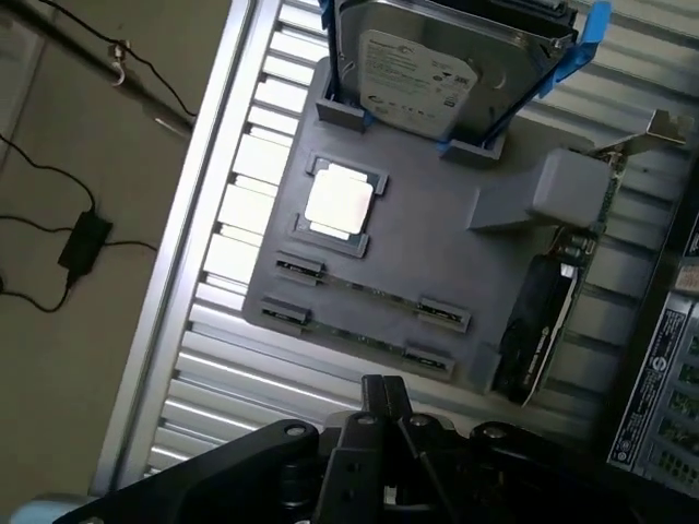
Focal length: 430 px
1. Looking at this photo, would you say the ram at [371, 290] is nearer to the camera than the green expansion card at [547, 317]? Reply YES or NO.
NO
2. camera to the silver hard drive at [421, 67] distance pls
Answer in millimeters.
214 millimeters
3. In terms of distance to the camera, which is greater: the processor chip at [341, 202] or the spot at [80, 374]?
the spot at [80, 374]
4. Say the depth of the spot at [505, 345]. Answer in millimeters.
289 millimeters
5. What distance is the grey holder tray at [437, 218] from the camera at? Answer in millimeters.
320 millimeters
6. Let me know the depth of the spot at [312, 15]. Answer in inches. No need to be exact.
13 inches
